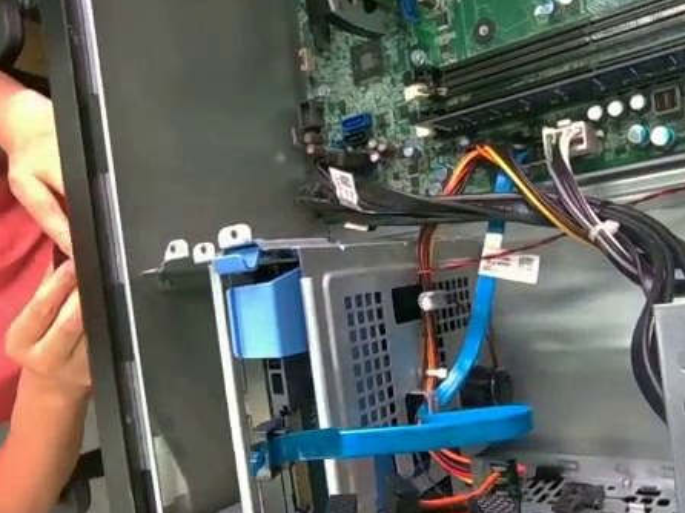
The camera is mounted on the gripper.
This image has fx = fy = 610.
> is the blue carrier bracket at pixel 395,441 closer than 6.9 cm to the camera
No.
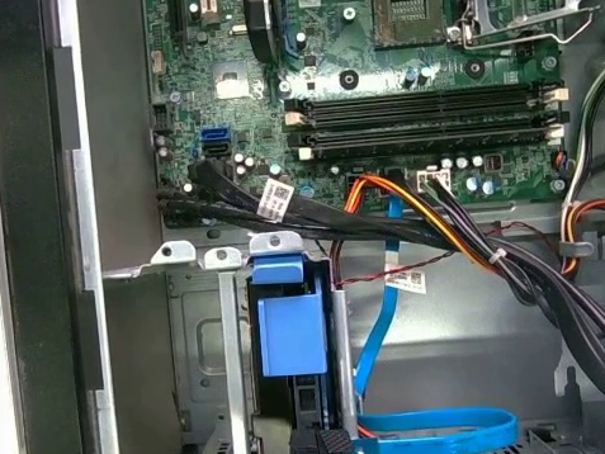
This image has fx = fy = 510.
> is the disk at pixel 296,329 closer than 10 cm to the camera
No.
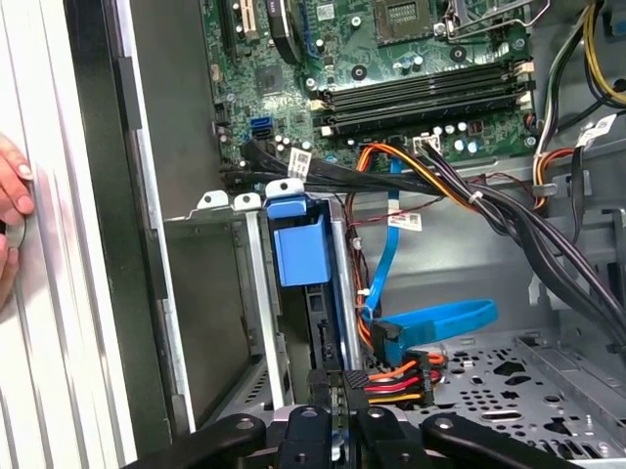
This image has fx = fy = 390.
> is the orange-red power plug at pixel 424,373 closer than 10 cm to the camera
No.
